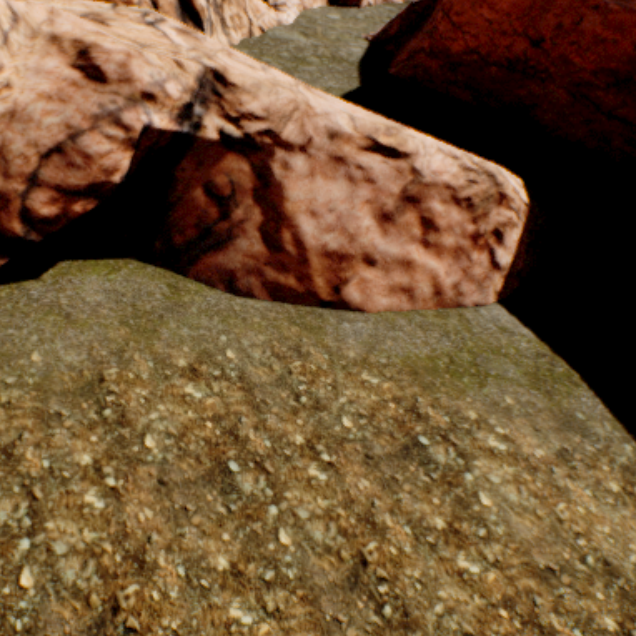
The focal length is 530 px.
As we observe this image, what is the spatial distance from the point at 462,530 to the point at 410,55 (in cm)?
1828

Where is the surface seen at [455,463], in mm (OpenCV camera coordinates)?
(1944, 2137, 8342)

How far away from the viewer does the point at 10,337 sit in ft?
24.4

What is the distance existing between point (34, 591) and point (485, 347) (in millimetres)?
8271

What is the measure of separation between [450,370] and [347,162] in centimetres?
448

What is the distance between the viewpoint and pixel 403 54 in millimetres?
20911

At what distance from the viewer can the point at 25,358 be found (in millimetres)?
7265

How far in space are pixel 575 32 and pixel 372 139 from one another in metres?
9.21

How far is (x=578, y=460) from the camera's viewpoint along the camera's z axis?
8.99 meters

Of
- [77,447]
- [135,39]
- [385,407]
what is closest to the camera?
[77,447]

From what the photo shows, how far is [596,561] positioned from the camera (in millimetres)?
7761

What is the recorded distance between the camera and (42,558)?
18.5 ft

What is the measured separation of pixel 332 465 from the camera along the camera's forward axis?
25.4 ft

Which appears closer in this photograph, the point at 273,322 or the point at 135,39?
the point at 273,322

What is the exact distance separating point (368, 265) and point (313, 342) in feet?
6.90

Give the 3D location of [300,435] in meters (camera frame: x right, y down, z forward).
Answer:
(-0.31, 1.73, 7.98)

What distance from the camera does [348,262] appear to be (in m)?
10.5

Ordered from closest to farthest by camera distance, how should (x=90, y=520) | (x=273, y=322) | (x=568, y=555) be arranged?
(x=90, y=520), (x=568, y=555), (x=273, y=322)

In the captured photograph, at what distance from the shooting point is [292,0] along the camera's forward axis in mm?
25491

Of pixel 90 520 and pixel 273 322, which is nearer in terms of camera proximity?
pixel 90 520

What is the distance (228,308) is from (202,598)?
16.1ft

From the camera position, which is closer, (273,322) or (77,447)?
(77,447)

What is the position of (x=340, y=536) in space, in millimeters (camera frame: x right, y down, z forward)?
(229, 2784, 7010)
